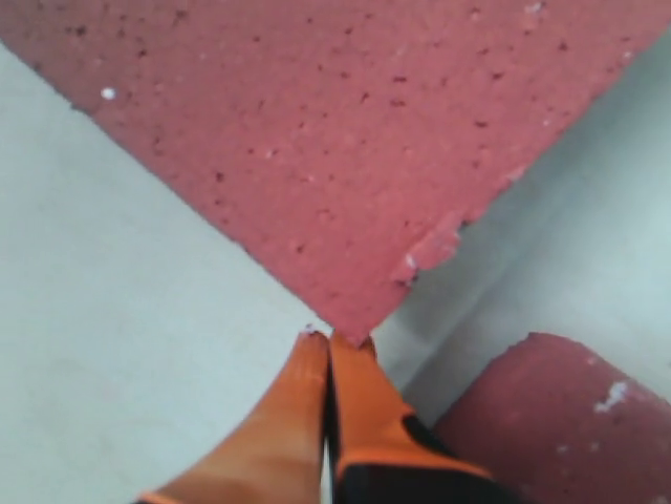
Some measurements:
the spot at (96,172) depth from viewpoint	150 millimeters.
distance camera to the spot at (63,297)	157 millimeters.
nearer of the spot at (355,450) and the spot at (574,369)	The spot at (355,450).
the spot at (273,485) vs the spot at (442,411) closest	The spot at (273,485).
distance camera to the spot at (652,273)	151 millimeters.
Euclidean the spot at (442,411)–the spot at (63,297)	120 millimeters.
